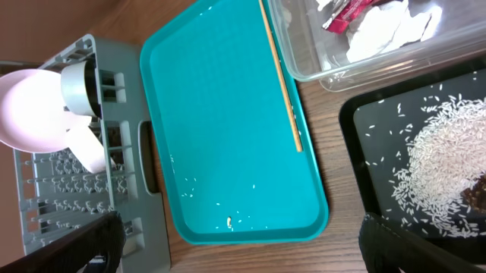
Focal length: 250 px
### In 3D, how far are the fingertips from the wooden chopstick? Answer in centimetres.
26.9

